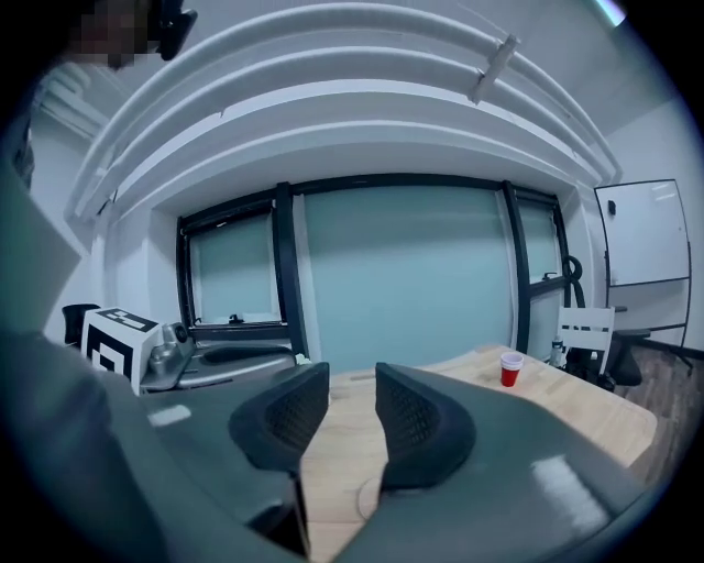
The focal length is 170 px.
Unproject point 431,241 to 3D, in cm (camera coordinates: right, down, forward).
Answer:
(52.8, -26.9, 100.0)

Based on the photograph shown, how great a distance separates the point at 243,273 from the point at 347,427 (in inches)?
41.71

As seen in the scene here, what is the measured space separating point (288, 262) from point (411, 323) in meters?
0.843

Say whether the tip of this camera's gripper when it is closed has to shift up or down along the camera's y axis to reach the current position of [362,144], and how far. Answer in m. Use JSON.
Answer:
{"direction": "up", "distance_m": 0.713}

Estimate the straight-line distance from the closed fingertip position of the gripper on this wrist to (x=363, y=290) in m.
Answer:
0.906

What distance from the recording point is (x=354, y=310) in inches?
39.88

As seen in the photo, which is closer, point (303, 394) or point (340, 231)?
point (303, 394)

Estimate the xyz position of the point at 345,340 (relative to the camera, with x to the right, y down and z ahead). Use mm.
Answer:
(-30, 368, 1019)

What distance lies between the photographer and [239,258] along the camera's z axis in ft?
3.279

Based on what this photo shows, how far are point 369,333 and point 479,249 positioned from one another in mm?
982

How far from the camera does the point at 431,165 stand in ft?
2.739

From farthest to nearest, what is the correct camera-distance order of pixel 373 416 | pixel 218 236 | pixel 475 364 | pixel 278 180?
1. pixel 218 236
2. pixel 278 180
3. pixel 475 364
4. pixel 373 416

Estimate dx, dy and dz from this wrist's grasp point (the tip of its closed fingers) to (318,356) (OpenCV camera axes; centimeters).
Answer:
(-20.3, 43.2, 91.0)

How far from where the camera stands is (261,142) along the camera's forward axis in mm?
638

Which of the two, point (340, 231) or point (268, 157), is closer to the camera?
point (268, 157)

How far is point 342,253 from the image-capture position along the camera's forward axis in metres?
1.003

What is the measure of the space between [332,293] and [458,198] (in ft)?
3.636

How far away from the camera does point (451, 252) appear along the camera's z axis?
3.287ft

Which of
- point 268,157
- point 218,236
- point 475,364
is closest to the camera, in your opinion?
point 475,364

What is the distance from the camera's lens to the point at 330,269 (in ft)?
3.305

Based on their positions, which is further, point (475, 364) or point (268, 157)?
point (268, 157)

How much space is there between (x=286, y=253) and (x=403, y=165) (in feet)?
2.835

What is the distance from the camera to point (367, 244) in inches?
39.40

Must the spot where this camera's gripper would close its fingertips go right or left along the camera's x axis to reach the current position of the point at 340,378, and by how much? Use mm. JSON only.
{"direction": "left", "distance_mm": 36}

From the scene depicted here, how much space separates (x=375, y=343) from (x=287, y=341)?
55.3 centimetres

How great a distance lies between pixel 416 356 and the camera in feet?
3.324

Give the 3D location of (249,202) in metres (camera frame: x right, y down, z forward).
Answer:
(-0.652, -0.513, 0.908)
